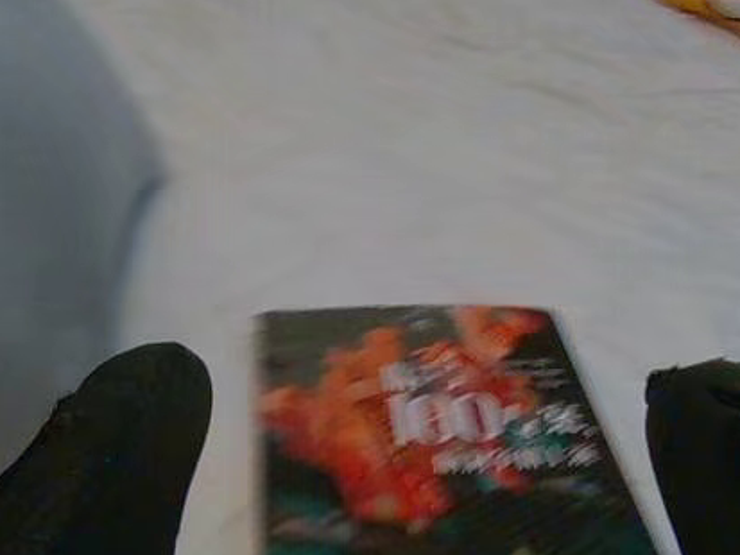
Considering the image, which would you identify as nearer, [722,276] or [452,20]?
[722,276]

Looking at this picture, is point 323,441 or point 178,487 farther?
point 323,441

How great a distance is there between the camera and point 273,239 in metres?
0.40

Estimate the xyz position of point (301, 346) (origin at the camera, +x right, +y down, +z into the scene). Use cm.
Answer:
(-3.1, 3.1, 32.9)

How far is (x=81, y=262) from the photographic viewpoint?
232 mm

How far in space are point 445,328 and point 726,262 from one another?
0.705 ft

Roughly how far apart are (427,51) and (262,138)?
24.7 centimetres

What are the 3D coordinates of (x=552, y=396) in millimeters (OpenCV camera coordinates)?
(80, 52, 317)

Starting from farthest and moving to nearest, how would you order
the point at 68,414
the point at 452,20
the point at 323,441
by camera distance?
the point at 452,20, the point at 323,441, the point at 68,414

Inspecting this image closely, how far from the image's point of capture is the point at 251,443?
28.2cm

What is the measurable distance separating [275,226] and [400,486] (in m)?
0.19

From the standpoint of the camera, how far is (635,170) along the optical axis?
1.759ft

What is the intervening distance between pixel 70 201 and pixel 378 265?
191 mm

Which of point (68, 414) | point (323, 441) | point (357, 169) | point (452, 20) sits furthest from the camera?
point (452, 20)

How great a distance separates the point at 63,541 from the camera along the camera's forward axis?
0.06 meters

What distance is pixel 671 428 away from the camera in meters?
0.09

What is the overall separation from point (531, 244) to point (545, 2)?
0.51 m

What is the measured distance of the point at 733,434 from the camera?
3.08 inches

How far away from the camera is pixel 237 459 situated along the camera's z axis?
27.5 centimetres

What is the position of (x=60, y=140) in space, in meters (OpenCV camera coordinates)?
(-0.102, -0.045, 0.244)

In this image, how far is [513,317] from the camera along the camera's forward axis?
13.98 inches

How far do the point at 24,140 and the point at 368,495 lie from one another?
166 millimetres

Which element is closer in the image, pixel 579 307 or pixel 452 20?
pixel 579 307
